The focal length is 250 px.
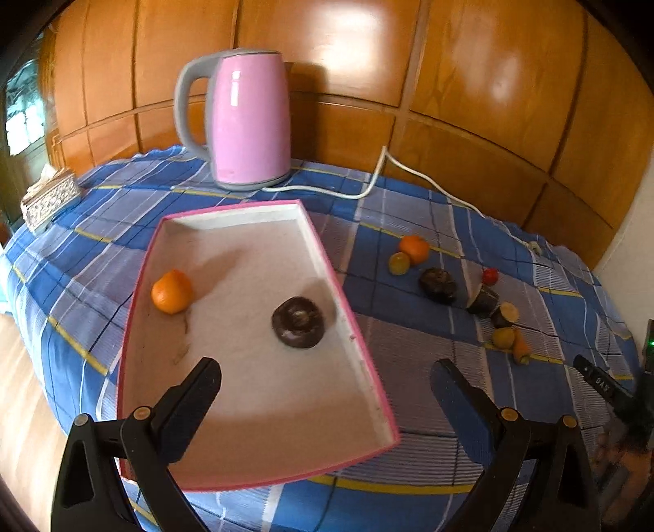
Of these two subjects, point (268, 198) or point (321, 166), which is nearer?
point (268, 198)

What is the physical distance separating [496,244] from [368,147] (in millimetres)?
329

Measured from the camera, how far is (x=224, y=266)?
0.262 meters

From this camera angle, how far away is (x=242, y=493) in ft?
0.413

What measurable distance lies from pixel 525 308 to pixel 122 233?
0.638 meters

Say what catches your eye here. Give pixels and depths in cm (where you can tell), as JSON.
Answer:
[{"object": "dark round fruit", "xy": [297, 323], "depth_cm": 19.6}, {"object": "orange", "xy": [172, 290], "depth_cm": 19.2}, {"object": "wood-panelled wall", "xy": [449, 73]}, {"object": "tissue box", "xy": [49, 199]}, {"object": "pink kettle", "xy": [245, 123], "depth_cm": 31.1}, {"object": "pink-rimmed tray", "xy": [245, 483]}]

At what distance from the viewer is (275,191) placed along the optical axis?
39.1 centimetres

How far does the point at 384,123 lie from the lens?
435mm

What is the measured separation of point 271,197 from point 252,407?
1.029ft

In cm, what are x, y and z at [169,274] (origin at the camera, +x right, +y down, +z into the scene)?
(-14.2, -1.0, 19.6)

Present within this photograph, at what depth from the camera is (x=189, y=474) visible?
11.9 cm

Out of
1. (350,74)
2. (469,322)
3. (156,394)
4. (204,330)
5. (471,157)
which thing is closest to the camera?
(156,394)

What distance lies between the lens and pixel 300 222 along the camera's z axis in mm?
313

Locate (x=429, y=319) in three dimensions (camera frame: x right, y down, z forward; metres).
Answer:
(0.112, 0.037, 0.254)

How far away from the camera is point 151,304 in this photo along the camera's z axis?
0.211 m

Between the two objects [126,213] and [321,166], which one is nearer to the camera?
[126,213]

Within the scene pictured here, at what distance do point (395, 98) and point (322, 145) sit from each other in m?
0.196

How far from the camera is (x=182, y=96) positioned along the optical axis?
0.251 meters
